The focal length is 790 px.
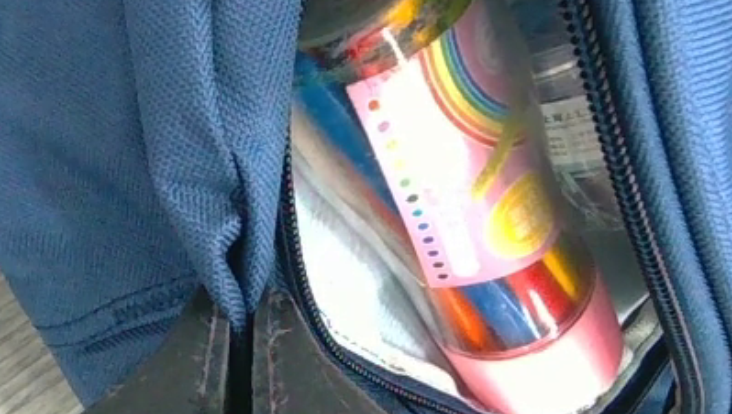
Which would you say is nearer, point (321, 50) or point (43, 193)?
point (43, 193)

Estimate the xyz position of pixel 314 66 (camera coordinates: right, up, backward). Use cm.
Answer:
(-1.2, 3.0, -17.1)

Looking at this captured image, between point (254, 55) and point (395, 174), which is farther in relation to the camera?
point (395, 174)

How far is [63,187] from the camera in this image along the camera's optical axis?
14.3cm

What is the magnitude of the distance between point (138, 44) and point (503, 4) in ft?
0.290

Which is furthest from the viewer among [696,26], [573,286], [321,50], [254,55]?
[573,286]

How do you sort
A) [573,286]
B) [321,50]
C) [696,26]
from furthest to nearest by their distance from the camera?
[573,286], [321,50], [696,26]

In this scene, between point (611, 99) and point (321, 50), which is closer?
point (611, 99)

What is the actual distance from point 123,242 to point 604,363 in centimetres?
12.4

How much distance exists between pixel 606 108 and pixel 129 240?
0.280ft

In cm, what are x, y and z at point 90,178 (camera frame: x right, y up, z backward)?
(-5.1, 0.5, -14.1)

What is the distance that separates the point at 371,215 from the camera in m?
0.191

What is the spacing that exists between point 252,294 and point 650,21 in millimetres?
75

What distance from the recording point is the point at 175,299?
0.141 metres

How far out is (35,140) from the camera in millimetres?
143

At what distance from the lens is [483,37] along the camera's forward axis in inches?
6.91

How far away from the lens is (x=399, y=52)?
0.561ft

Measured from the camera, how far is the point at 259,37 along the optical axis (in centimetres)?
11.8

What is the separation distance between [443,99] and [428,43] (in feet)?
0.042

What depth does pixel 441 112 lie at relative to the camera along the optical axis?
17.6 centimetres

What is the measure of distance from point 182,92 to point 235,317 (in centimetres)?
3.5

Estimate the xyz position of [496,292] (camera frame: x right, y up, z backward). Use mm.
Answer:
(30, -20, -195)

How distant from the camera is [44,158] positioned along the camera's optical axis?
0.143 m
